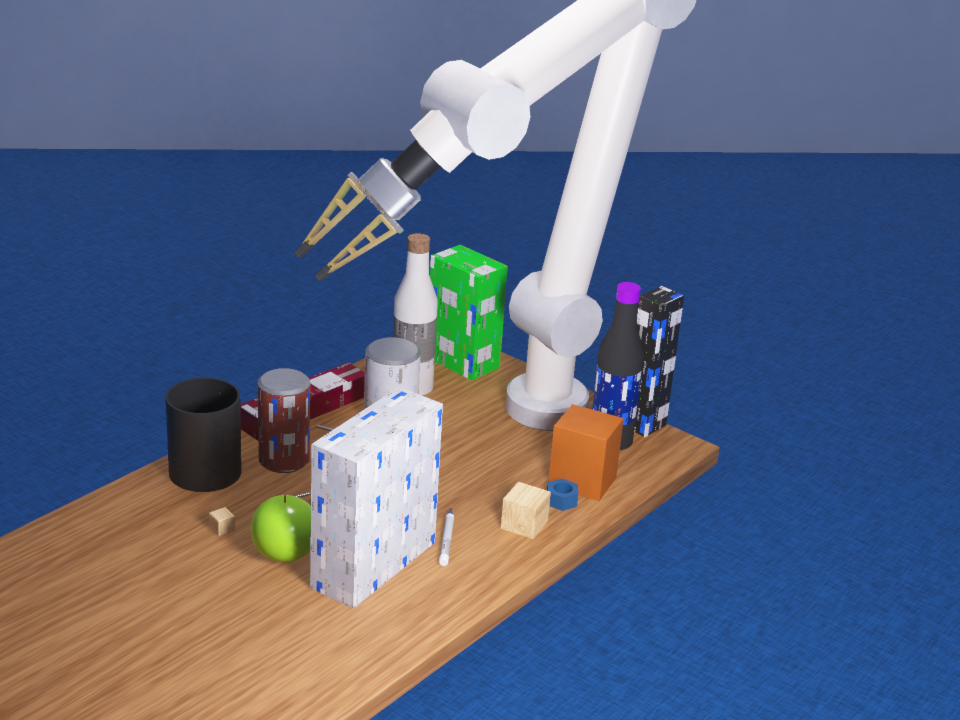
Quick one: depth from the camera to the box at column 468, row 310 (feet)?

It's roughly 7.1 feet from the lens.

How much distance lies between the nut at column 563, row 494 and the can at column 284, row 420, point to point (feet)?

Close to 1.2 feet.

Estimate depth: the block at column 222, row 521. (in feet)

Approximately 6.0 feet.

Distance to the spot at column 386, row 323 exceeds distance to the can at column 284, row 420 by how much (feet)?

About 6.4 feet further away.

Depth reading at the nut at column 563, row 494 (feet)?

6.3 feet, roughly.

